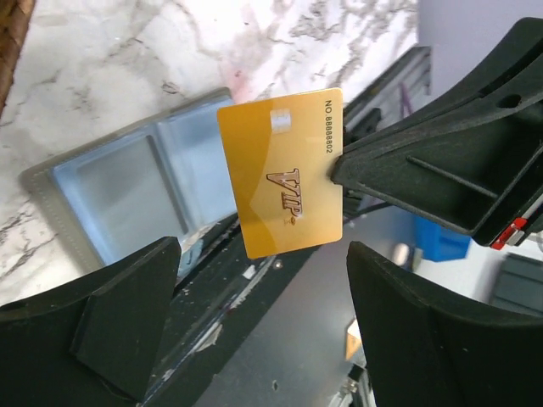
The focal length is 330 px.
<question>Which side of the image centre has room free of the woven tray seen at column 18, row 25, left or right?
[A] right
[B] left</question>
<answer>A</answer>
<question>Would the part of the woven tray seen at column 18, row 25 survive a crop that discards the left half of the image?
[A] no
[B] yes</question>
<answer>A</answer>
